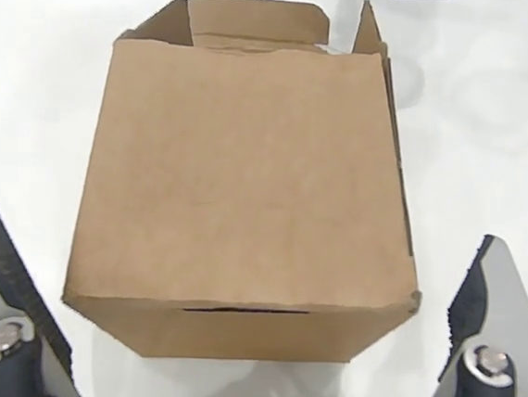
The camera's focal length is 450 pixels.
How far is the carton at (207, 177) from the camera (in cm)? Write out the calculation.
Physical span ≈ 7.8 cm
Endpoints: (87, 174), (403, 184)
Span in the image = sqrt((403 - 87)^2 + (184 - 174)^2) = 316 px
Depth = focal length * physical span / span in the image = 450 * 7.8 / 316 = 11.1 cm
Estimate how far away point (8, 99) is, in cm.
22.1
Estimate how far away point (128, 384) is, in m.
0.16
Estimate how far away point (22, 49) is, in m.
0.24
